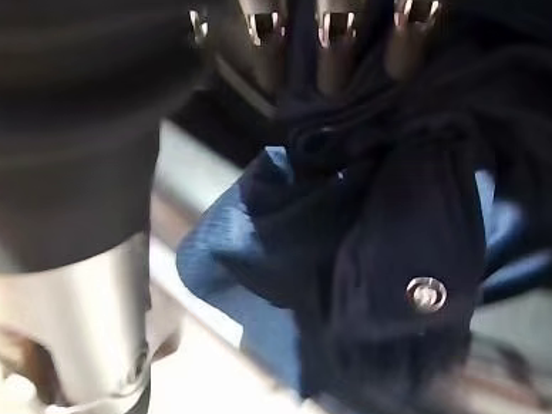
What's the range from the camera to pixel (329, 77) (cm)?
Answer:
15.8 centimetres
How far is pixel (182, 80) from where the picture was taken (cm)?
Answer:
6.9 centimetres
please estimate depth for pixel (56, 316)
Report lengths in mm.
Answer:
97 millimetres
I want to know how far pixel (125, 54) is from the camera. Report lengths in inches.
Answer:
2.4 inches
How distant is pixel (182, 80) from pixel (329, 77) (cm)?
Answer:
9.9 centimetres
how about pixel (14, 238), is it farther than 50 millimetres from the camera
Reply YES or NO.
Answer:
YES
